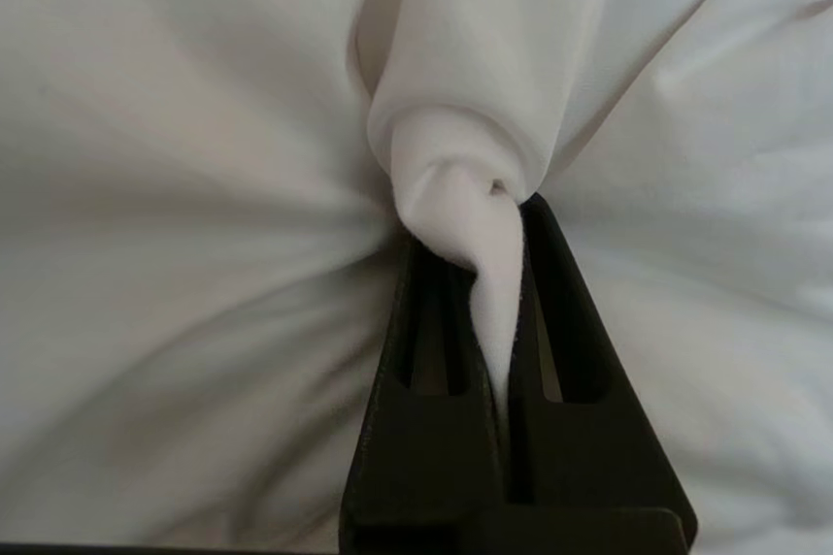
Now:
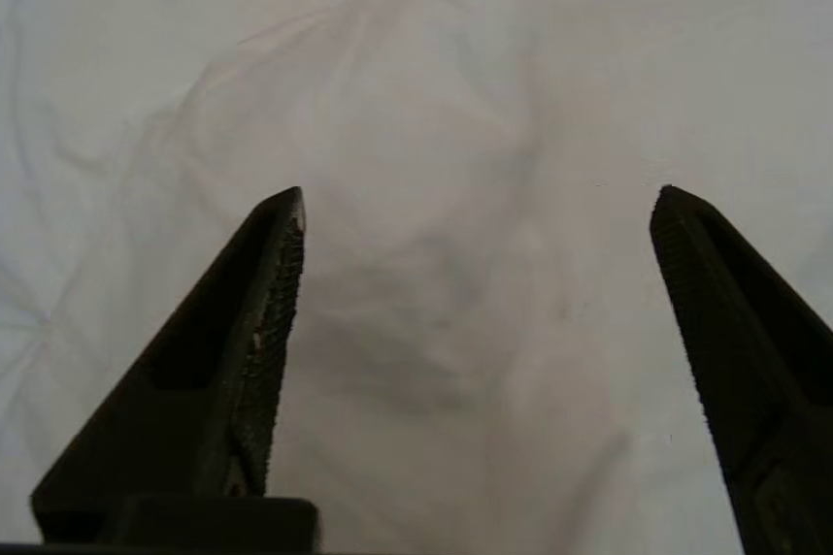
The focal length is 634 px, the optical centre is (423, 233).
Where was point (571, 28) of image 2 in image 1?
out of view
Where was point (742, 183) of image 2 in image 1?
out of view
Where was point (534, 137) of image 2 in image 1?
out of view
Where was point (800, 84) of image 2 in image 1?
out of view
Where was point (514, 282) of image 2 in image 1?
out of view
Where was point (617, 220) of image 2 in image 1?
out of view
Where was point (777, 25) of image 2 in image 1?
out of view
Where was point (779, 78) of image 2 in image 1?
out of view
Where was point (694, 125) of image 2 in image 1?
out of view
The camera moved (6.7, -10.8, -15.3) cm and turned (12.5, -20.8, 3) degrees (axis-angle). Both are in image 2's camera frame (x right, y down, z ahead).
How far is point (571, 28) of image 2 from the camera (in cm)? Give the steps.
In image 1: out of view, so can't triangulate
Depth ≈ 32.1 cm
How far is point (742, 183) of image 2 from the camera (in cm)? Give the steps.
In image 1: out of view, so can't triangulate
Depth ≈ 27.1 cm
